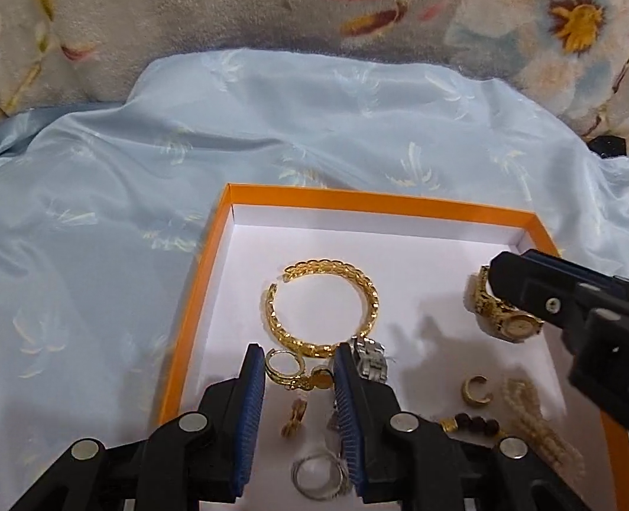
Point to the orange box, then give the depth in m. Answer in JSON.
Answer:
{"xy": [203, 301], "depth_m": 0.163}

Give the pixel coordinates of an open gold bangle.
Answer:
[321, 307]

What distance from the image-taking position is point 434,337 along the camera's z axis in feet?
0.59

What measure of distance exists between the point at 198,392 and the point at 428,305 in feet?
0.42

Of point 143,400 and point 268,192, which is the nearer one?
point 143,400

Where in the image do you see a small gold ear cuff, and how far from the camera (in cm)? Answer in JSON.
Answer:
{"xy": [476, 390], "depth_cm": 15.8}

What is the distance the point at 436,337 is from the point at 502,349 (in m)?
0.04

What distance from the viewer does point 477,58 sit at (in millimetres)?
271

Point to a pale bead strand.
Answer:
[540, 428]

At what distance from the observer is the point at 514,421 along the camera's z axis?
0.14 m

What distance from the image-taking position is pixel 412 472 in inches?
2.40

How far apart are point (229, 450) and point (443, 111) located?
0.28 metres

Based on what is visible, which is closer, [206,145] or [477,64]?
[206,145]

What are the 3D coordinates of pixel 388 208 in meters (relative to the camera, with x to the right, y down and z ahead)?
(0.044, -0.028, 0.214)

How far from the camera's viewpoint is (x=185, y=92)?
241 millimetres

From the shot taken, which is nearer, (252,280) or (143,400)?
(143,400)

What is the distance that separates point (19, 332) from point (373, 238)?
0.725ft

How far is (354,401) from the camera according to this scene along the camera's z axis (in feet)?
0.28

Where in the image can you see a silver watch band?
(372, 357)

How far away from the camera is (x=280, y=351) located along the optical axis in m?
0.17

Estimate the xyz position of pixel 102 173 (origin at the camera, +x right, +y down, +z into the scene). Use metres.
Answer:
(-0.154, -0.061, 0.229)

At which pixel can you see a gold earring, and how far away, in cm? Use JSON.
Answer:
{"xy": [295, 369], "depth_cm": 16.1}

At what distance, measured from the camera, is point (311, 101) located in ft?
0.83
